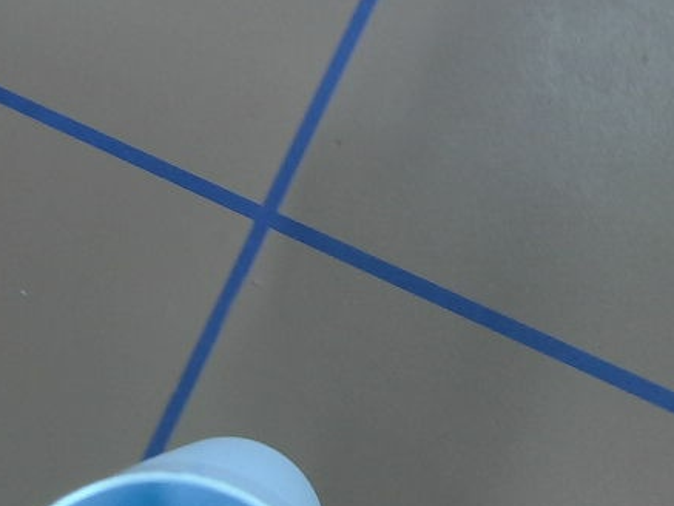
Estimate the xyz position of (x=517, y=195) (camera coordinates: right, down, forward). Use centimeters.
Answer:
(10.0, -3.2, 40.7)

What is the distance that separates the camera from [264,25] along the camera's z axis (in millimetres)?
434

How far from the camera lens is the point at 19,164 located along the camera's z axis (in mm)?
442

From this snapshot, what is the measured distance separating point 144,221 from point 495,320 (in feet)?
0.703

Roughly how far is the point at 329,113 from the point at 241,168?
0.062 metres

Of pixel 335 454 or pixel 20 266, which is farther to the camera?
pixel 20 266

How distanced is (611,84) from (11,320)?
381 millimetres

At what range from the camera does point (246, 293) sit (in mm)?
416

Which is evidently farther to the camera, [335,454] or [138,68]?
[138,68]

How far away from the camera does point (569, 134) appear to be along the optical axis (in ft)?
1.335

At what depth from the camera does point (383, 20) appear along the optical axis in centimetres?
42.6

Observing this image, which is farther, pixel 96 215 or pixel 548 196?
pixel 96 215

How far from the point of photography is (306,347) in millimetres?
409

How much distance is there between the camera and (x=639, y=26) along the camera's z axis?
16.11 inches

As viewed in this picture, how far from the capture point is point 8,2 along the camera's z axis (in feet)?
1.497

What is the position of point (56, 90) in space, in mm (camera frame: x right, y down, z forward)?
(-181, -105, 445)

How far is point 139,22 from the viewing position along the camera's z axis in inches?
17.47

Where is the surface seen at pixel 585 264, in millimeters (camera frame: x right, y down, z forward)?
(134, 6, 398)

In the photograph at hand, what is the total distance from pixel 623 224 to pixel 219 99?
0.795 feet

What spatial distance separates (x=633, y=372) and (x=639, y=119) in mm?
137

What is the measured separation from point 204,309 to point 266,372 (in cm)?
5.2
